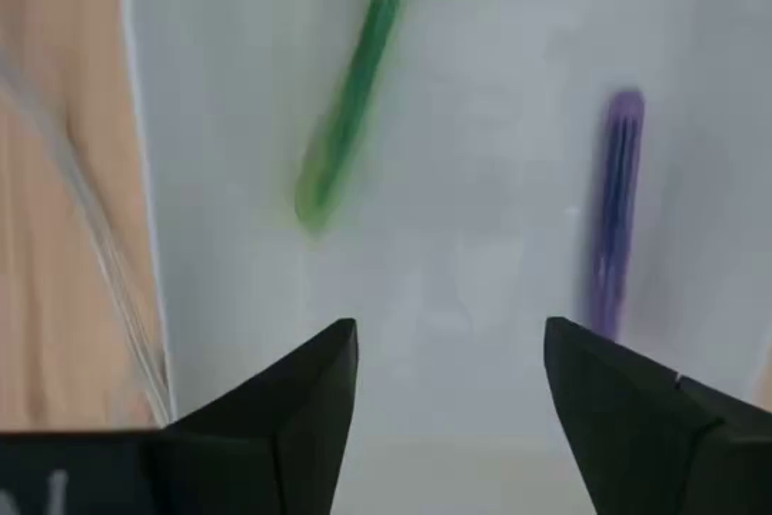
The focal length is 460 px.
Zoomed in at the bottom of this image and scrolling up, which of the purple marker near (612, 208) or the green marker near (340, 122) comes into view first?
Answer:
The purple marker
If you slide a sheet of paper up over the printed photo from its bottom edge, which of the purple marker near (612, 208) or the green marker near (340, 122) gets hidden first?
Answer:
The purple marker
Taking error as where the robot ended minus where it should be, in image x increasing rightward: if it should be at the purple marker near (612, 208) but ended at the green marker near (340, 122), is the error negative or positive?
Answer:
Negative
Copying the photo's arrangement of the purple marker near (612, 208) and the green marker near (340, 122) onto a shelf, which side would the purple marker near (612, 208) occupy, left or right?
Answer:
Right
